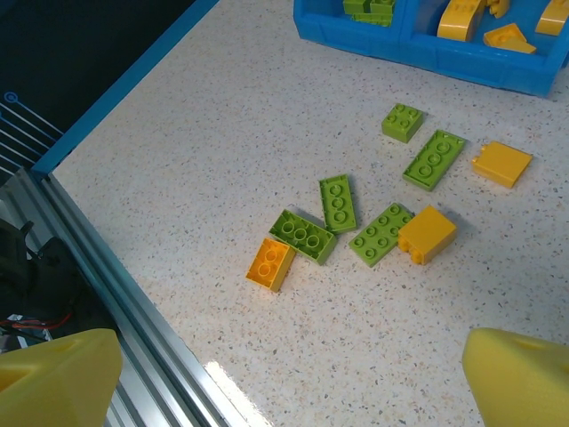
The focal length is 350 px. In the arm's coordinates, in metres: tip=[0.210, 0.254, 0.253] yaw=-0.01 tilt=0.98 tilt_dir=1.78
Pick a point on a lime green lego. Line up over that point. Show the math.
Lime green lego: at (404, 120)
Going straight down, the gripper lands at: (380, 382)
Error right in the image ~ 0.060 m
Error up in the image ~ 0.252 m
Image right, in the arm's axes = (cos(yaw), sin(yaw)) = (cos(-0.01), sin(-0.01)) = (1.000, -0.010)
Image up, in the arm's axes = (-sin(yaw), cos(yaw)) = (0.010, 1.000)
Move = error right * image right + error up * image up = 0.060 * (1.000, -0.010) + 0.252 * (0.010, 1.000) = (0.063, 0.251) m
Target = tip + move = (0.210, 0.254) + (0.063, 0.251) = (0.273, 0.505) m
Length of the move = sqrt(0.063**2 + 0.251**2) = 0.259 m
Lined up already (within 0.02 m)? 0.259 >= 0.02, so no
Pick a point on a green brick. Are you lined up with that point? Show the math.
Green brick: at (443, 147)
Going straight down, the gripper lands at: (380, 382)
Error right in the image ~ 0.094 m
Error up in the image ~ 0.218 m
Image right, in the arm's axes = (cos(yaw), sin(yaw)) = (cos(-0.01), sin(-0.01)) = (1.000, -0.010)
Image up, in the arm's axes = (-sin(yaw), cos(yaw)) = (0.010, 1.000)
Move = error right * image right + error up * image up = 0.094 * (1.000, -0.010) + 0.218 * (0.010, 1.000) = (0.096, 0.217) m
Target = tip + move = (0.210, 0.254) + (0.096, 0.217) = (0.306, 0.471) m
Length of the move = sqrt(0.096**2 + 0.217**2) = 0.237 m
Lined up (within 0.02 m)? 0.237 >= 0.02, so no
